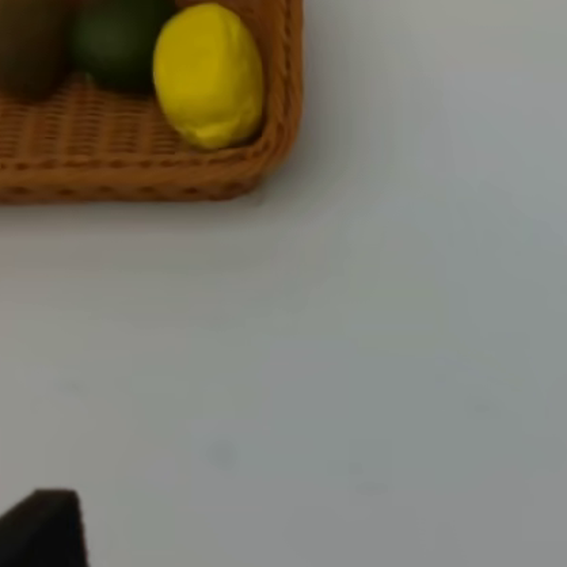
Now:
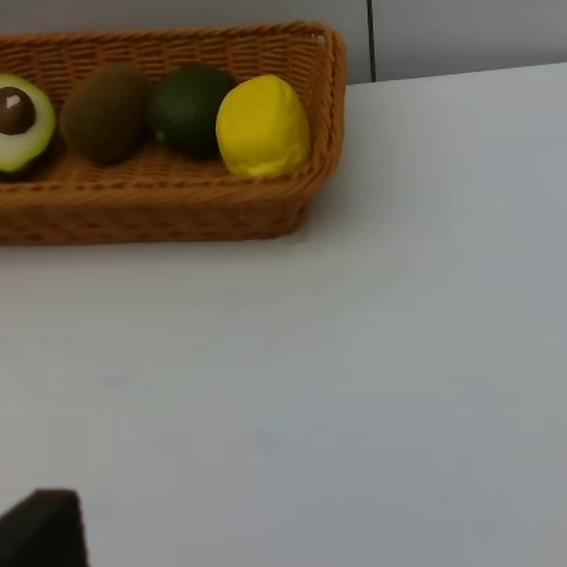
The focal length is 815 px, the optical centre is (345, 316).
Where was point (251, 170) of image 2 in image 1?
[199, 131]
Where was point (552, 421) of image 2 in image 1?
[522, 430]
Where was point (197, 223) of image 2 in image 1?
[140, 191]
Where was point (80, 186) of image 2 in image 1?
[3, 164]
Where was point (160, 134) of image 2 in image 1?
[88, 76]
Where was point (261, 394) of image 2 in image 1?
[221, 397]
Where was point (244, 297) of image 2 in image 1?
[198, 276]
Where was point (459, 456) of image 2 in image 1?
[427, 472]
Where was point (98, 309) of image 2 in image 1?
[38, 290]
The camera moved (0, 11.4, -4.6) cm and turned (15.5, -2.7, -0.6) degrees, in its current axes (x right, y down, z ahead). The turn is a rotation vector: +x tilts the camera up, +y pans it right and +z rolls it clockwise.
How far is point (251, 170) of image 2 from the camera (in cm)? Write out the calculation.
In image 1: (199, 131)
Lens distortion: small
With the camera's turn undone = (199, 131) rotated by (-15.5, 2.7, 0.6) degrees = (242, 354)
Disparity in y = 354 - 170 = 184 px
Pixels from centre = 354 - 316 = 38 px
Depth = (focal length × move down - pixels from centre × move ahead) / disparity = (815 × 11.4 - 38 × (-4.6)) / 184 = (9291 - (-174.8)) / 184 = 9465.8 / 184 = 51.4 cm
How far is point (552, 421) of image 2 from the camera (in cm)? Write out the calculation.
In image 1: (522, 430)
Lens distortion: small
With the camera's turn undone = (522, 430) rotated by (-15.5, 2.7, 0.6) degrees = (576, 675)
Disparity in y = 675 - 421 = 254 px
Pixels from centre = 675 - 316 = 359 px
Depth = (focal length × move down - pixels from centre × move ahead) / disparity = (815 × 11.4 - 359 × (-4.6)) / 254 = (9291 - (-1651.4)) / 254 = 10942.4 / 254 = 43.1 cm
